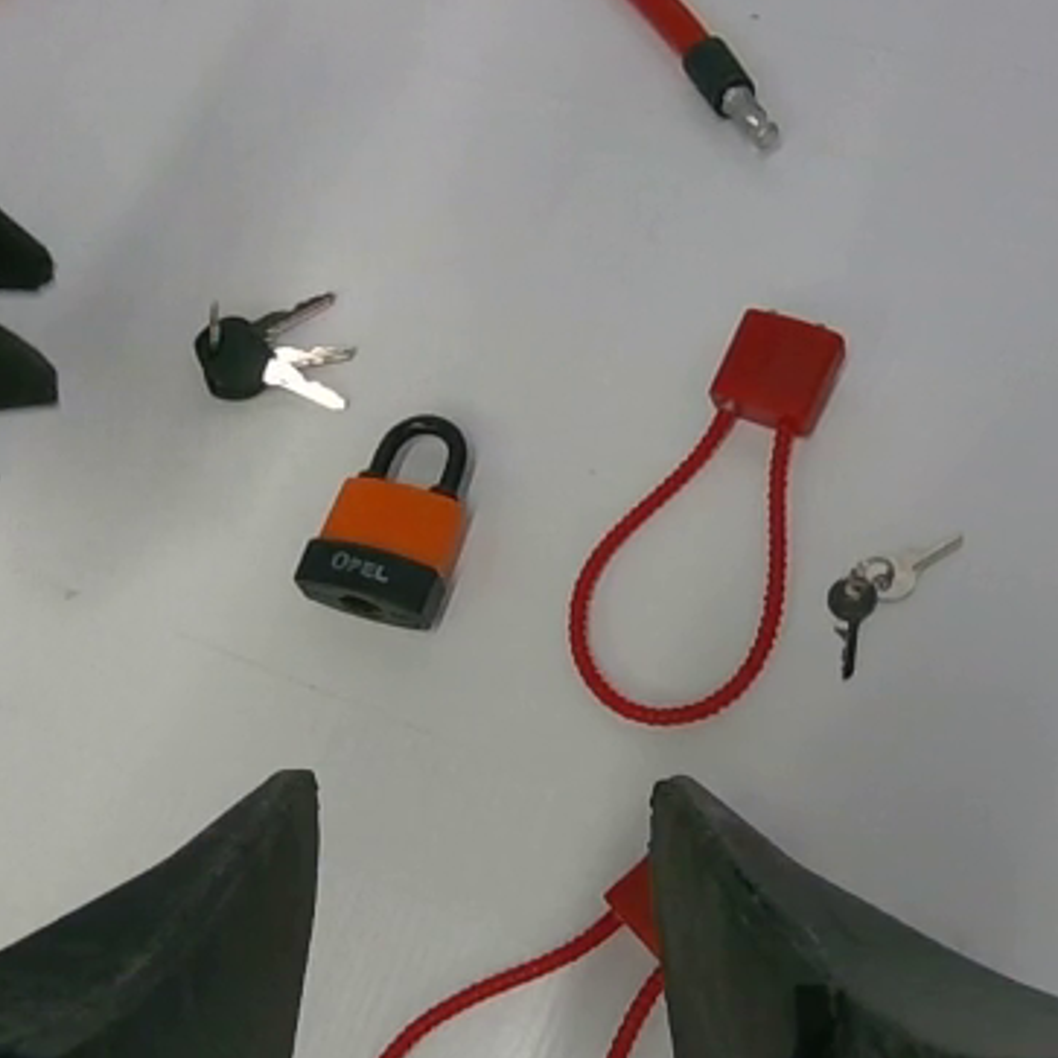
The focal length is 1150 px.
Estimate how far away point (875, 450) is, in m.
0.361
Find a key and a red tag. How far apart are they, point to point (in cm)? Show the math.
Key: at (240, 357), depth ≈ 40.1 cm
Red tag: at (779, 371), depth ≈ 35.6 cm
Gap in the image plane ≈ 17.9 cm
Depth gap = 40.1 - 35.6 = 4.5 cm
Total distance = √(gap in the image plane² + depth gap²) = √(17.9² + 4.5²) = 18.5 cm
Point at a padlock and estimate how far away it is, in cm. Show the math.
Location: (392, 543)
Opposite edges: (340, 497), (462, 537)
Span in the image = √((462 - 340)² + (537 - 497)²) = 128 px
Actual span ≈ 4.2 cm
Depth = focal length × actual span / span in the image = 1150 × 4.2 / 128 = 37.7 cm
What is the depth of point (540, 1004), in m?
0.331
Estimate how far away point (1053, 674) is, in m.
0.331
